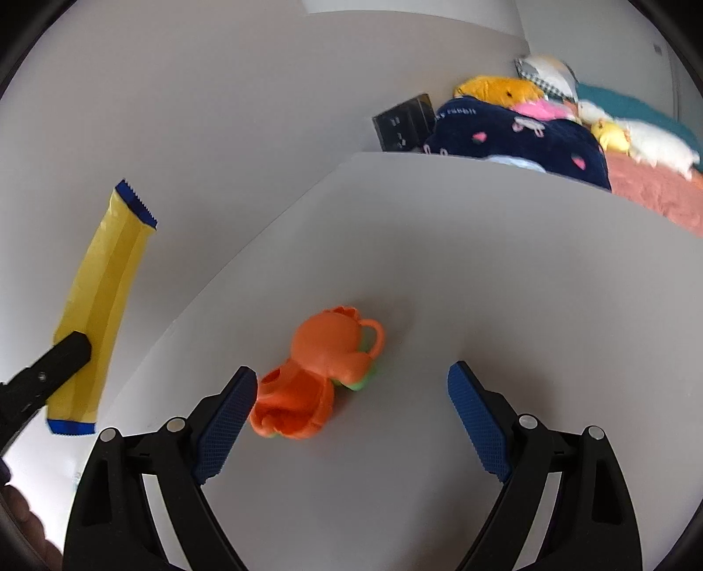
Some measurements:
Q: I want to know how far the table near x=483, y=263 is from the spot at pixel x=370, y=396. Report lengths in centimeters. A rough figure will do. Reply in plain English.
A: About 10 cm.
Q: Please tell me the depth of the table near x=483, y=263 as seen from the camera. Report lengths in centimeters. A rough figure will do. Reply in plain English.
A: Estimated at 15 cm.
Q: i need the depth for the spot at pixel x=181, y=219
Report lengths in centimeters. A rough figure will do. Reply in plain English.
A: About 20 cm.
